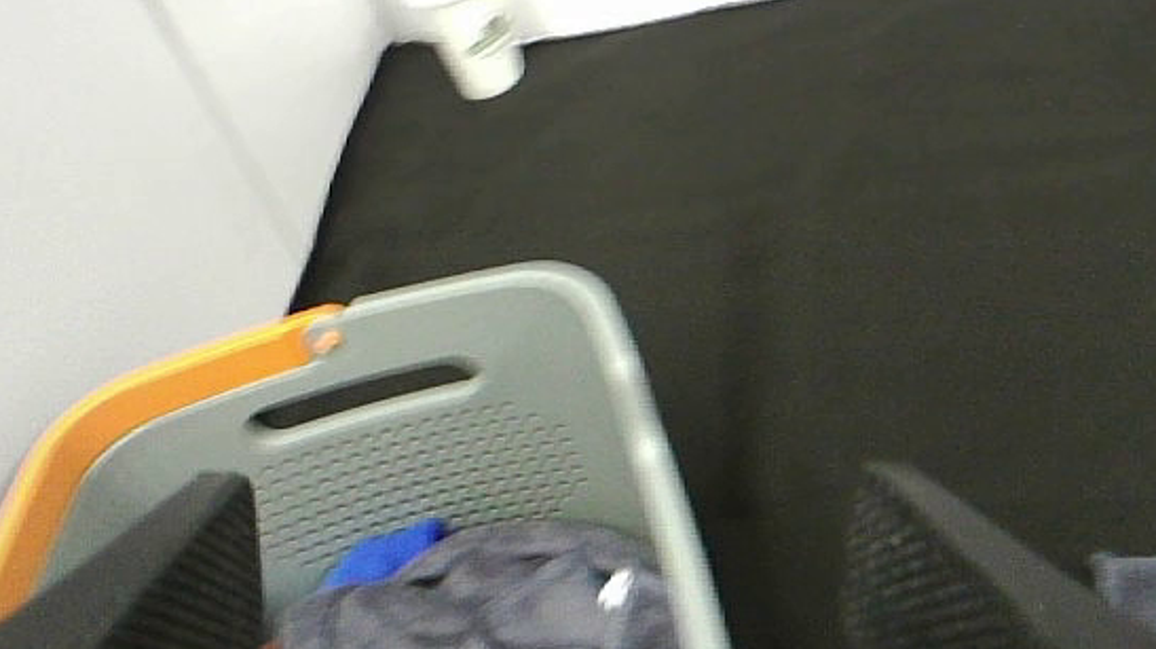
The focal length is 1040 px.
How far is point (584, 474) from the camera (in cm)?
52.8
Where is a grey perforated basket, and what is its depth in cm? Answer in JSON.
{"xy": [537, 425], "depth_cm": 51.1}
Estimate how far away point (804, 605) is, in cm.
50.8
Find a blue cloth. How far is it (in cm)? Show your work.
Pixel: (373, 559)
Edge pixels: (328, 574), (445, 536)
Size in the image = sqrt((445 - 328)**2 + (574 - 536)**2) = 123 px
Actual size ~ 6.5 cm
Distance = focal length * actual size / size in the image = 1040 * 6.5 / 123 = 55.0 cm
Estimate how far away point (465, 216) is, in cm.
84.6
